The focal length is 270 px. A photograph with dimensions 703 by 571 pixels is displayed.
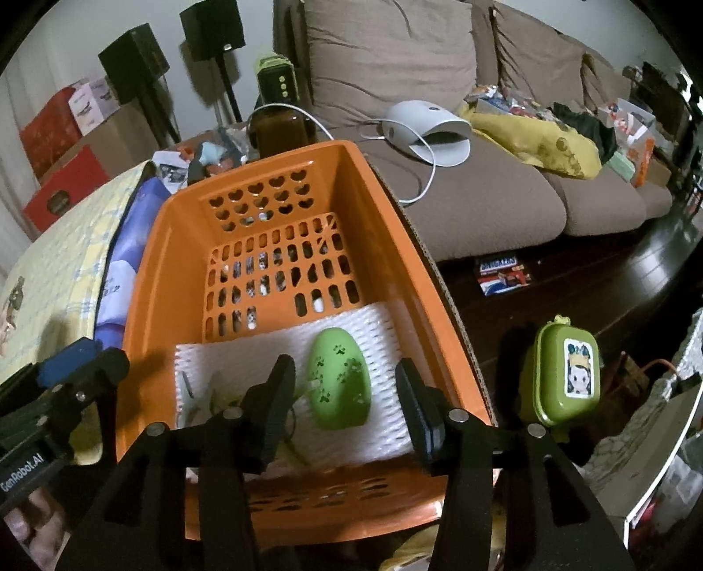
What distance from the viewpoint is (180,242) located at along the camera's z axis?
262 mm

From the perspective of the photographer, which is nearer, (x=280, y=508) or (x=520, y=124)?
(x=280, y=508)

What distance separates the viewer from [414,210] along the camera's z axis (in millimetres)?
439

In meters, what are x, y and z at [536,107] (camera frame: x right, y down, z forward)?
(0.538, -0.519, 0.520)

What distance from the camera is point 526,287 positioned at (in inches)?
30.66

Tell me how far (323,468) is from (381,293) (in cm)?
14.3

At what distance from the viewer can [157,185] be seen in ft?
0.912

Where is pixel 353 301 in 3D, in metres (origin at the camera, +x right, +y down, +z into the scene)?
(0.002, 0.015, 0.252)

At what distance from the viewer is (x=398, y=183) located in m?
0.470

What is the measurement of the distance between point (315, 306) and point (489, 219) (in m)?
0.385

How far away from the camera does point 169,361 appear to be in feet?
0.626

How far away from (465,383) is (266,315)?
187mm

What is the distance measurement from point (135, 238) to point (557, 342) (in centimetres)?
76.2

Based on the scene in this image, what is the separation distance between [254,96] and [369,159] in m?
0.693

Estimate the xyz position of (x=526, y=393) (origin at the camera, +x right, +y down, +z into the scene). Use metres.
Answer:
(0.416, 0.251, 0.508)

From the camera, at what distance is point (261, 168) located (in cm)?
27.1

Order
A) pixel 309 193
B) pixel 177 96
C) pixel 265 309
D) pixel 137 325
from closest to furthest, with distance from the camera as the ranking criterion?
1. pixel 137 325
2. pixel 265 309
3. pixel 309 193
4. pixel 177 96

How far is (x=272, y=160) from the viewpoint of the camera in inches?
10.56

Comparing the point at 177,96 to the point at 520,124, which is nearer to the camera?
the point at 520,124

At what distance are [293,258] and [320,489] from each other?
231 millimetres

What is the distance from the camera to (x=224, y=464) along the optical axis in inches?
1.99

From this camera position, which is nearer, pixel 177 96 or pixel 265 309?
pixel 265 309

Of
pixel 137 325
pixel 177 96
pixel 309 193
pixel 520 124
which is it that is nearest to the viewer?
pixel 137 325
